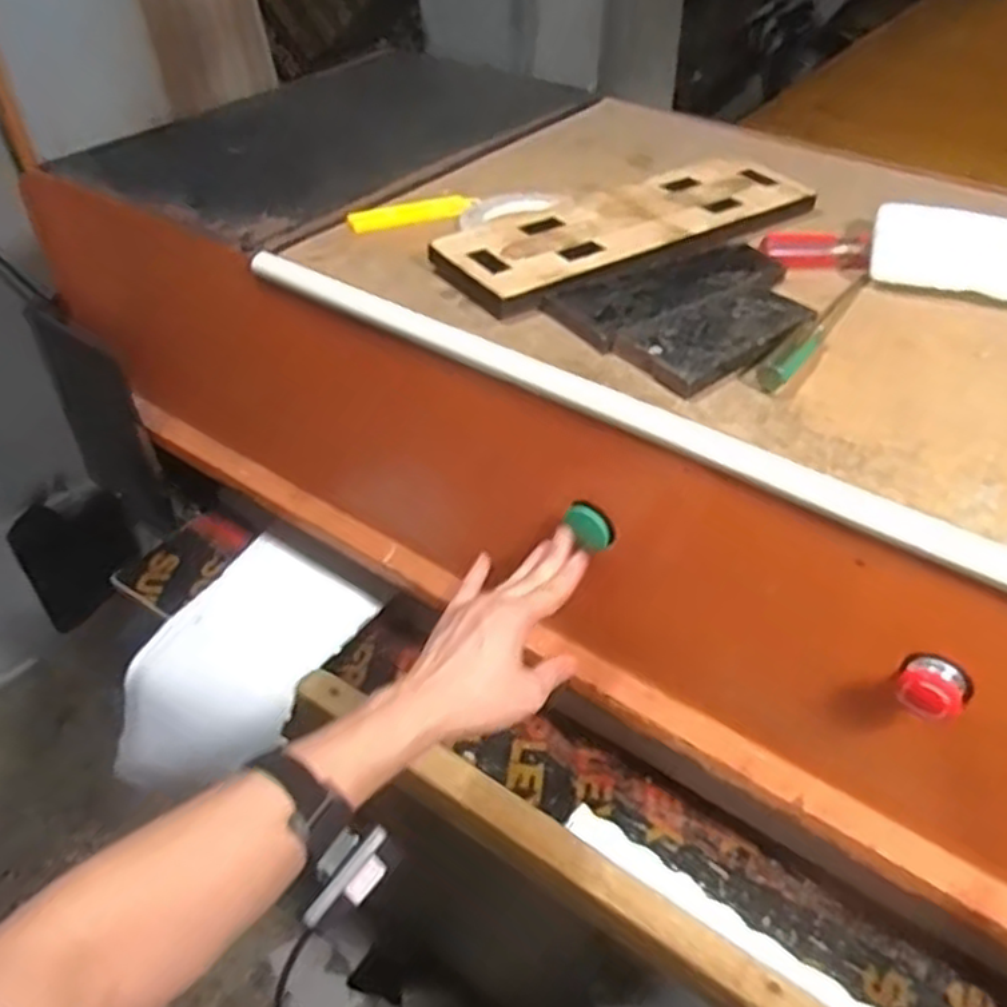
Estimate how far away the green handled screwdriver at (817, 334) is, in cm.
69.0
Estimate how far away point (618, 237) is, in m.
0.789
